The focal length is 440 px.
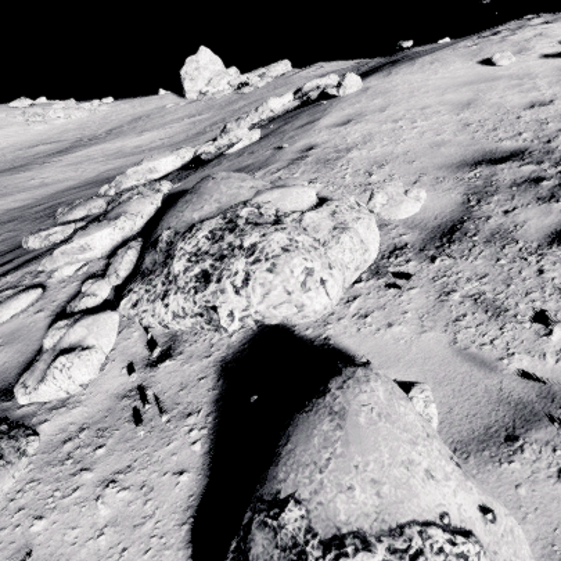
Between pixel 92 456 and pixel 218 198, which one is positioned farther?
pixel 218 198

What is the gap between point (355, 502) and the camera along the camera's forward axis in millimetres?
2069

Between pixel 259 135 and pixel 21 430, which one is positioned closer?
pixel 21 430

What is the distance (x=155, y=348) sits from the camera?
4164mm

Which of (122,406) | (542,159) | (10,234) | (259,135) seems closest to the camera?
(122,406)

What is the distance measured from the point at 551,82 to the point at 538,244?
5.83 m

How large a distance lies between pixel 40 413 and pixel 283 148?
5.36 m

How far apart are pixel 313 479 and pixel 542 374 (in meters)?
1.70

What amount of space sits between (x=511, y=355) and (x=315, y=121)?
22.5 ft

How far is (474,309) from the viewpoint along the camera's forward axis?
350cm

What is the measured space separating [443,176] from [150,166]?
6.94m

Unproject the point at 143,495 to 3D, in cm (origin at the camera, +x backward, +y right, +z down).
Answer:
(-289, -84, 134)

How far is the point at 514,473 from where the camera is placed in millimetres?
2341

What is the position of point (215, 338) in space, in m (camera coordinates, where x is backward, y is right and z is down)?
(-4.10, -0.58, 0.52)

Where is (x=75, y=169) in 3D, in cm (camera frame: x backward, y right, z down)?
(-1795, -796, -439)

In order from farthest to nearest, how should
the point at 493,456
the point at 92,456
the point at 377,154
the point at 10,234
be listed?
the point at 10,234 > the point at 377,154 > the point at 92,456 > the point at 493,456

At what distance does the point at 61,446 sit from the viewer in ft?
11.4

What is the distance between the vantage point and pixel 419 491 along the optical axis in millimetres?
2042

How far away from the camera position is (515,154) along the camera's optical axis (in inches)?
221

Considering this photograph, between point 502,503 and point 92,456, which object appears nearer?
point 502,503

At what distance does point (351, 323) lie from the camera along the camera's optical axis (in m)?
3.78

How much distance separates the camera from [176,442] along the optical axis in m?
3.20

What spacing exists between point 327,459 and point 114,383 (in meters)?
2.36
